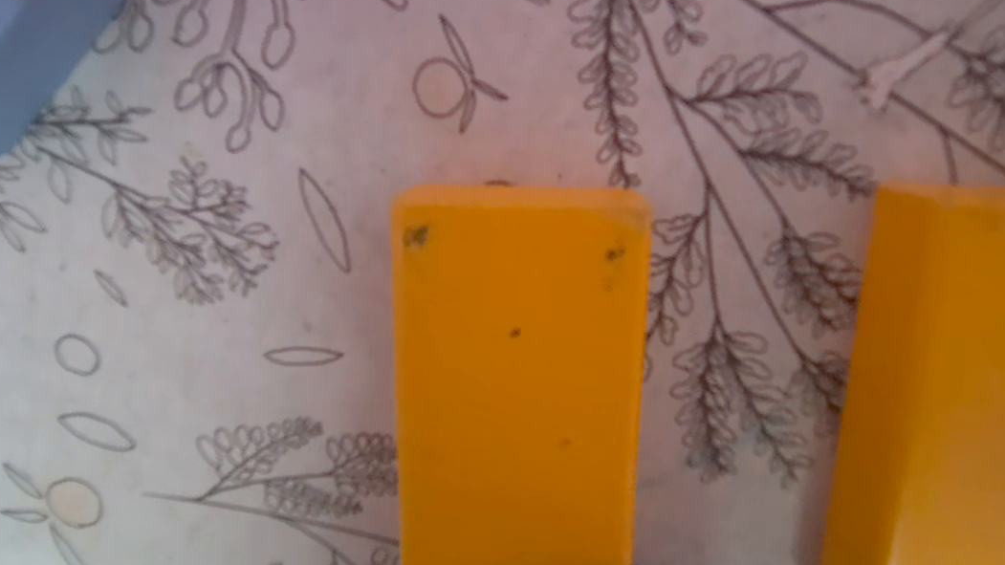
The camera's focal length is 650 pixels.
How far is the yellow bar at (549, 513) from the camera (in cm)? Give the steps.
Real span ≈ 2.8 cm
Endpoints: (401, 513), (634, 513)
Span in pixels = 634 - 401 = 233 px
Distance = focal length · real span / span in pixels = 650 · 2.8 / 233 = 7.8 cm
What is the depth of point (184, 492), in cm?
9.8
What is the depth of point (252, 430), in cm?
9.5
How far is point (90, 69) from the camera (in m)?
0.09
